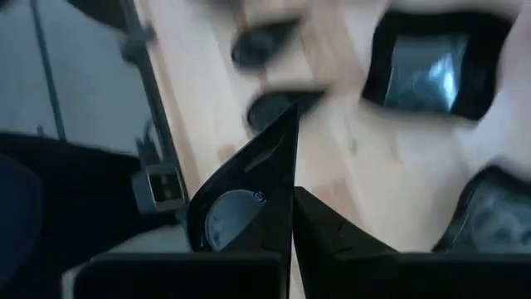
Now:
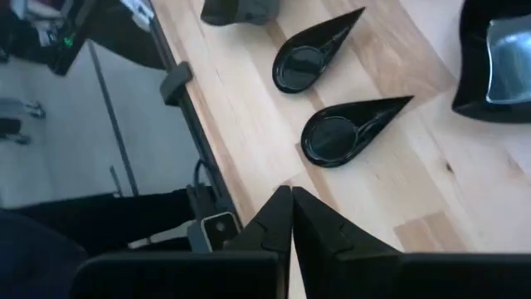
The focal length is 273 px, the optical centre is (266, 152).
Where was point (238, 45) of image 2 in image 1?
[203, 17]
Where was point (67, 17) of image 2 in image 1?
out of view
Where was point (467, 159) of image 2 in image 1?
[368, 141]
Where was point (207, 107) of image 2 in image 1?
[165, 69]
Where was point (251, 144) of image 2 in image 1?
[203, 110]
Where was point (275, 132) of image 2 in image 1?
[225, 101]
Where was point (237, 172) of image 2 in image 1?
[186, 133]
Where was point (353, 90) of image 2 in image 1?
[295, 75]
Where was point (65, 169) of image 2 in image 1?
out of view
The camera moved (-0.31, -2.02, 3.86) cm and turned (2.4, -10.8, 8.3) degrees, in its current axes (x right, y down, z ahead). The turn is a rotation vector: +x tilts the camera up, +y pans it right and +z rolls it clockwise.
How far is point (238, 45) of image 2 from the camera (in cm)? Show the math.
Match in image 1: (203, 17)
Lens distortion: small
Without the rotation = (203, 17) rotated by (-2.4, 10.8, -8.3) degrees = (239, 41)
Parallax in y = 41 - 45 = -4 px, too small to triangulate
Depth by eye ≈ 28.2 cm
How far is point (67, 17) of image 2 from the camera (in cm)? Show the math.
Match in image 1: out of view, so can't triangulate
Depth by eye ≈ 48.0 cm
